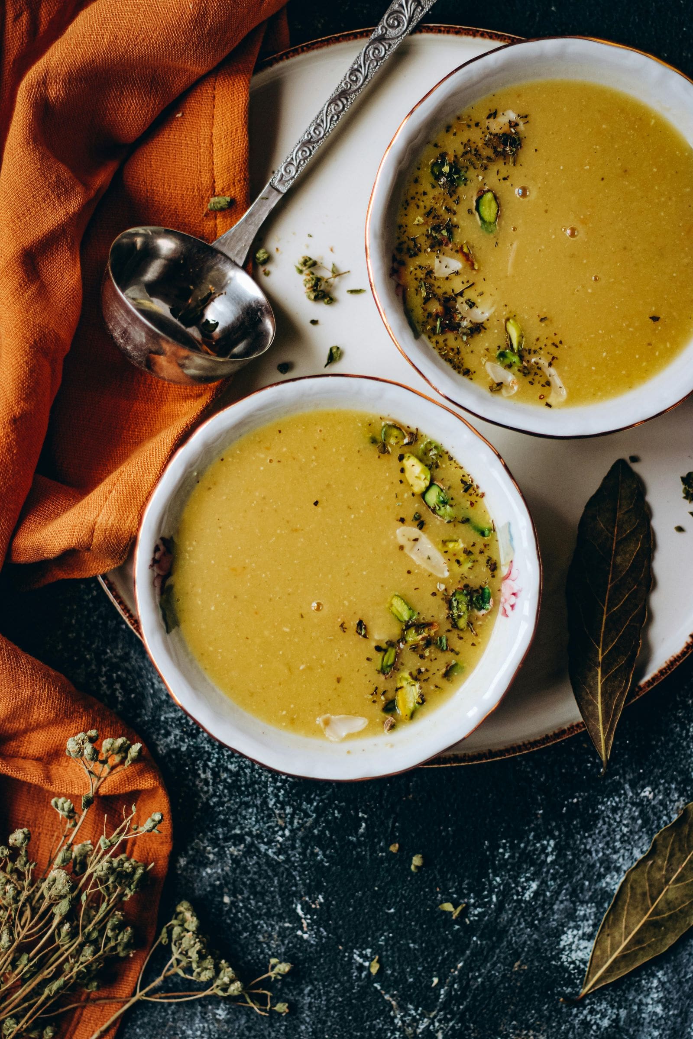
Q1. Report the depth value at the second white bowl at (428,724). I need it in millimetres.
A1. 312 millimetres.

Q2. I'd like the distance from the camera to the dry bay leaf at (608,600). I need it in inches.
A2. 12.4 inches.

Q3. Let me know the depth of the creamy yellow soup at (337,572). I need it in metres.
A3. 0.300 metres.

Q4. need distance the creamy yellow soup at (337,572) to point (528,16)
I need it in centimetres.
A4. 20.3 centimetres.

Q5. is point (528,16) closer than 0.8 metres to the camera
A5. Yes.

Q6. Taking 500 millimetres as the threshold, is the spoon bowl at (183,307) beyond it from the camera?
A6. No.

